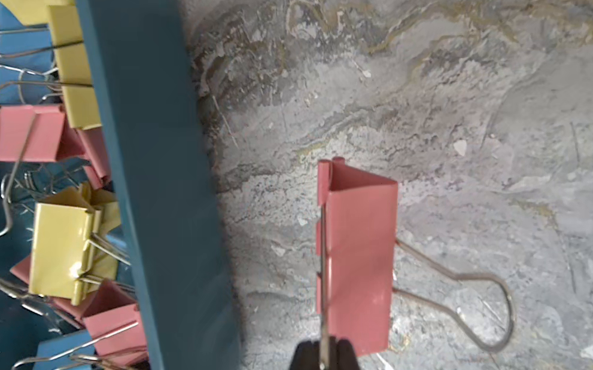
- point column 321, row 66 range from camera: 17 cm.
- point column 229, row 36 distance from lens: 18 cm.
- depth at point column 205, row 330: 18 cm.
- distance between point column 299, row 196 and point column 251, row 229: 3 cm.
